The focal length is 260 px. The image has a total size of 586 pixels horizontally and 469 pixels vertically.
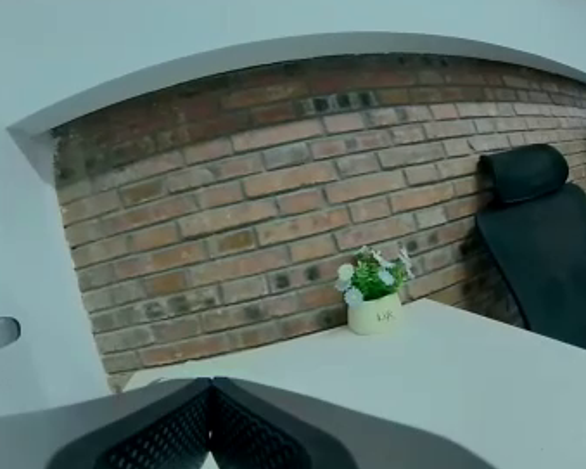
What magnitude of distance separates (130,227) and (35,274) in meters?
0.25

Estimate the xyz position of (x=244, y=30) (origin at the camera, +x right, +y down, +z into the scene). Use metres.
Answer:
(-0.076, -0.431, 0.473)

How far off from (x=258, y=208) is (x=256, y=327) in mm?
287

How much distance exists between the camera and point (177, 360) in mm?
552

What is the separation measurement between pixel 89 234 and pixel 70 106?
1.024 ft

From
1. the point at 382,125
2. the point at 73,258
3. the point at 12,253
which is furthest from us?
the point at 382,125

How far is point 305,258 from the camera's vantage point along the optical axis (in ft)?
2.10

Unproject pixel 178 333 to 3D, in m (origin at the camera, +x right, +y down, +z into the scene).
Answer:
(-0.265, 0.240, 0.557)

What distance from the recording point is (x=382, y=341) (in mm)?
534

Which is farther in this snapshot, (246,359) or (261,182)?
(261,182)

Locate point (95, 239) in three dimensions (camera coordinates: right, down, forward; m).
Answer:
(-0.472, 0.008, 0.513)

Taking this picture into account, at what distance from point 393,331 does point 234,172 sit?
512mm

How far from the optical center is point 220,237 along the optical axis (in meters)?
0.59

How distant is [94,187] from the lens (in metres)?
0.52

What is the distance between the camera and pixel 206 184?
23.17 inches

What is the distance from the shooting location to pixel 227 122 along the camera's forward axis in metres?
0.61

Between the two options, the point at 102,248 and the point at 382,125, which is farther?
the point at 382,125

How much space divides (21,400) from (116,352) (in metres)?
0.27

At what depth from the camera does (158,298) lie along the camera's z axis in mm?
548

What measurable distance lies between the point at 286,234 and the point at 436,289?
0.46m

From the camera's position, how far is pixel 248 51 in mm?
503

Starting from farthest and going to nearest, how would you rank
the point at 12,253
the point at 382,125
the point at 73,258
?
1. the point at 382,125
2. the point at 73,258
3. the point at 12,253
